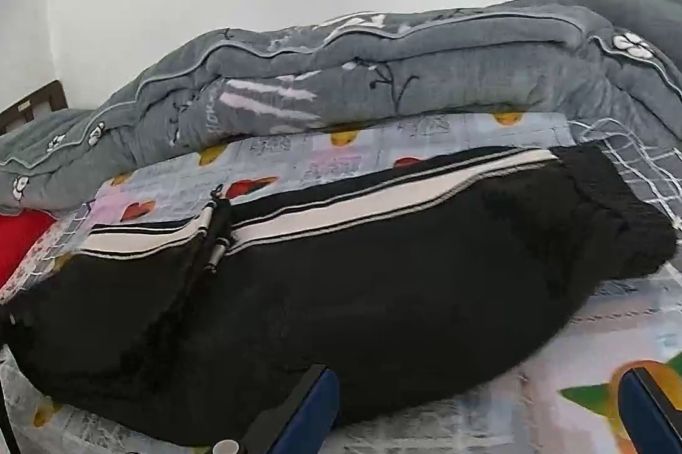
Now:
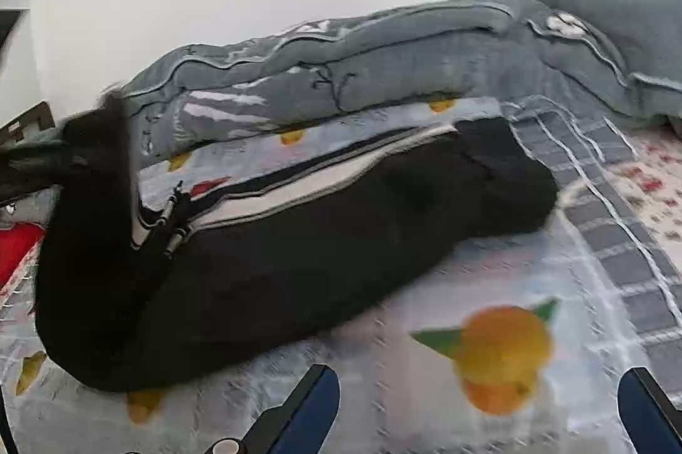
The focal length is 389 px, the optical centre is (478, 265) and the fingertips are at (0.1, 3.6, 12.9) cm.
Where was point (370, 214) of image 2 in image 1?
[467, 243]
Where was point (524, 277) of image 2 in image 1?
[651, 327]
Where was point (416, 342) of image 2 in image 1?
[566, 400]
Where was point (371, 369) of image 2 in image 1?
[524, 430]
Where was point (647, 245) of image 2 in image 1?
out of view
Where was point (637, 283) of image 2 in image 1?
out of view
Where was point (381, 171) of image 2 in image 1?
[474, 195]
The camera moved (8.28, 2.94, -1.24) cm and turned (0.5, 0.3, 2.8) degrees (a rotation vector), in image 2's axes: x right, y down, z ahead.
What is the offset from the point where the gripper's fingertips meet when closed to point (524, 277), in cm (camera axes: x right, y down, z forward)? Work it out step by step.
In image 1: (651, 327)
Lens distortion: too large to triangulate
Estimated depth ≈ 24.4 cm
Right of the camera = (x - centre x) · depth / focal length = (524 - 478) · 24.4 / 389 = 2.9 cm
Down from the camera = (y - centre y) · depth / focal length = (277 - 265) · 24.4 / 389 = 0.8 cm
From the fingertips = (right, down, depth) - fingertips = (2.9, 0.8, 24.4) - (0.1, 3.6, 12.9) = (2.8, -2.8, 11.5) cm
If I closed now, would that point be between the fingertips? no
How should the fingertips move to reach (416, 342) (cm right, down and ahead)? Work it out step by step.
In image 1: (566, 400)
Lens distortion: small
Without the rotation = (566, 400) rotated by (-0.5, -0.3, -2.8) degrees = (571, 399)
Shift in x = 571 - 416 = 155 px
Pixels from centre = 571 - 478 = 93 px
Depth = (focal length · move right - pixels from centre · move ahead) / shift = (389 · 8.28 - 93 · (-1.24)) / 155 = (3220.92 - (-115.32)) / 155 = 3336.24 / 155 = 21.5 cm
Right of the camera ≈ -3.5 cm
Down from the camera ≈ 4.4 cm
From the fingertips = (right, down, depth) - fingertips = (-3.5, 4.4, 21.5) - (0.1, 3.6, 12.9) = (-3.6, 0.8, 8.6) cm
If I closed now, would that point be between the fingertips? no
